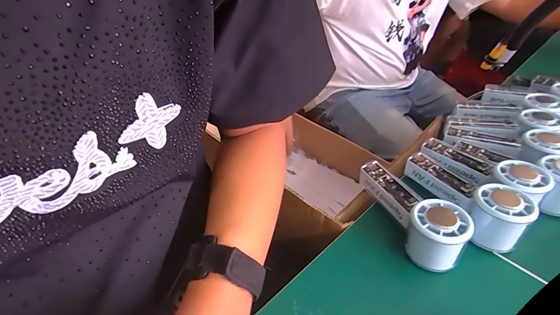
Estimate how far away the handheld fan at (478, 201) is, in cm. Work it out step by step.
Endpoints: (405, 165), (537, 218)
Physical span: about 17.8 cm
Apparent span = sqrt((537 - 405)^2 + (218 - 165)^2) = 142 px
Focal length: about 300 px
Depth = focal length * physical span / apparent span = 300 * 17.8 / 142 = 37.6 cm
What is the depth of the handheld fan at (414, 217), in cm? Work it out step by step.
Endpoints: (359, 174), (472, 235)
Physical span: about 15.3 cm
Apparent span = sqrt((472 - 359)^2 + (235 - 174)^2) = 128 px
Depth = focal length * physical span / apparent span = 300 * 15.3 / 128 = 35.9 cm
